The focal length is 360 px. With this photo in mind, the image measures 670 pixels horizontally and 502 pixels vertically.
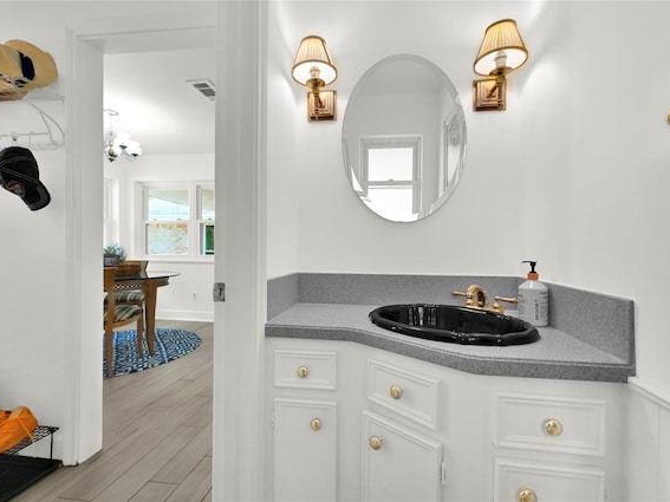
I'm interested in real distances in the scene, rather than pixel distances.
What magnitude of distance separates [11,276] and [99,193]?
1.95 ft

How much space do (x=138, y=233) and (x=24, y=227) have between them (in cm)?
402

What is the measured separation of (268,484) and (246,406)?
341 mm

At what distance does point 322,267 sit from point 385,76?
98 cm

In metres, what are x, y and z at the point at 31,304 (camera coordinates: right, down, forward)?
(-1.52, 0.27, 1.88)

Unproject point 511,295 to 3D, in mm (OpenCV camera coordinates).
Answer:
(807, 206, 1638)

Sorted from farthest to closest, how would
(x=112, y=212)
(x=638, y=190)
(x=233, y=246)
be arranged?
1. (x=112, y=212)
2. (x=233, y=246)
3. (x=638, y=190)

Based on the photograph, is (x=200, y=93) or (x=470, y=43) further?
(x=200, y=93)

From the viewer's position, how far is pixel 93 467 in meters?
1.83

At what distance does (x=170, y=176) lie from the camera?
552 centimetres

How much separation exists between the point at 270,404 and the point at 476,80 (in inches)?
64.6

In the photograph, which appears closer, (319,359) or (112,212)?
(319,359)

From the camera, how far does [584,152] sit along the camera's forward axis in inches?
45.7

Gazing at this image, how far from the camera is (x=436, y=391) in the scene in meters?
1.04

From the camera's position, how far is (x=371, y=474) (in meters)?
1.22

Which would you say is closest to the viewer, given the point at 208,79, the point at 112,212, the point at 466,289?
the point at 466,289

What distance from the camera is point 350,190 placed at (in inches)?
70.8

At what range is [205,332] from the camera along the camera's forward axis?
4638 mm

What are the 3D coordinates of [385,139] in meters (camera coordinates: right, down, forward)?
(0.25, -0.55, 1.78)

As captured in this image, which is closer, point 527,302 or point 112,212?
point 527,302

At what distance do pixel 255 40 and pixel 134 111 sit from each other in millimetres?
3194

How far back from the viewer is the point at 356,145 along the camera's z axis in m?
1.79

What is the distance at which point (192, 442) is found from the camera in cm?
205
